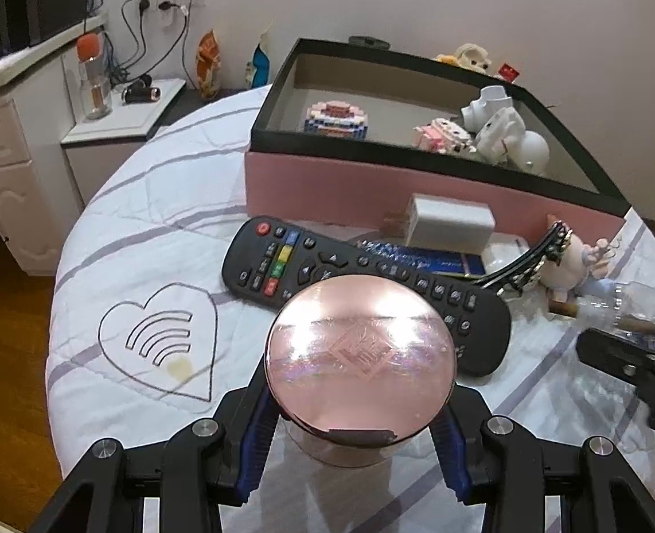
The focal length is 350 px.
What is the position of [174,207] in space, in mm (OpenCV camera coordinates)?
(-99, -38, 211)

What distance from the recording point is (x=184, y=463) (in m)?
0.063

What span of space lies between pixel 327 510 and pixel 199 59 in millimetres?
1140

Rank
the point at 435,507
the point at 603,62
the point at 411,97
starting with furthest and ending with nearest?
the point at 603,62 > the point at 411,97 > the point at 435,507

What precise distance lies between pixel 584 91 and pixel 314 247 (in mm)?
1595

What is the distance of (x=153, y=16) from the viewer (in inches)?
32.92

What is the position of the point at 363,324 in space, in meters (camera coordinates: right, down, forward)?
(0.009, 0.015, 0.088)

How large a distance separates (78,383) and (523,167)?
0.358 m

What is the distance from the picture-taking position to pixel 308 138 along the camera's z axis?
0.181m

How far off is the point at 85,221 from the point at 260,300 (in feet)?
0.477

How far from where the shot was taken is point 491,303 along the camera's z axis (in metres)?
0.165

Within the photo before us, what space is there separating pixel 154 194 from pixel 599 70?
1671mm

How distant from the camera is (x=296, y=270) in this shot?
0.574 ft

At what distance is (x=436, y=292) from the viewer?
167 mm

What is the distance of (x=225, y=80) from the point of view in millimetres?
1065

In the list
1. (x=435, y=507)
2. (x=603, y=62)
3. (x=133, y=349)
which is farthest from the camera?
(x=603, y=62)

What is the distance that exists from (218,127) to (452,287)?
238 millimetres

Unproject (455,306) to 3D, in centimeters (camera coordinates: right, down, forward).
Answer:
(6.2, 2.0, 16.5)

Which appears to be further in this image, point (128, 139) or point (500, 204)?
point (128, 139)

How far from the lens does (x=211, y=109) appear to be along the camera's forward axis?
12.36 inches

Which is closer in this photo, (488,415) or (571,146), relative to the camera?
(488,415)

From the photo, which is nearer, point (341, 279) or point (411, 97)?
point (341, 279)

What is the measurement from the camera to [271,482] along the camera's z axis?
0.390ft
